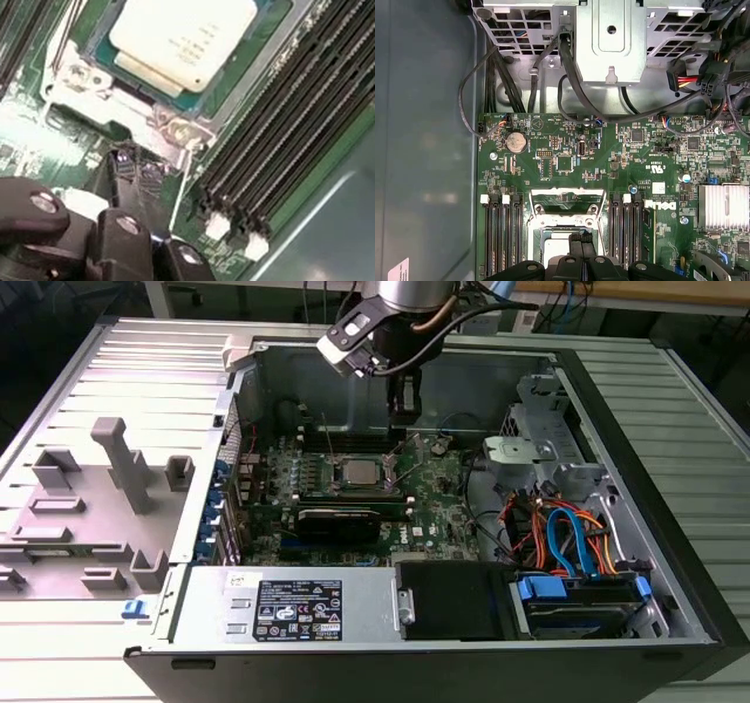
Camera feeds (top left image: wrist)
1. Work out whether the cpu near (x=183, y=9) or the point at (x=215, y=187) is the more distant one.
The point at (x=215, y=187).
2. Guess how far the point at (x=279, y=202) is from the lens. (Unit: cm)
About 24.9 centimeters.
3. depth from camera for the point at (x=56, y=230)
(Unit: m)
About 0.111 meters.
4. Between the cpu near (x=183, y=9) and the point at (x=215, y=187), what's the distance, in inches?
About 3.0 inches.
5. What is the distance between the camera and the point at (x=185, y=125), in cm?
About 22.8 centimeters.
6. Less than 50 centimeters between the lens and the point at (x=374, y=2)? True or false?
True.
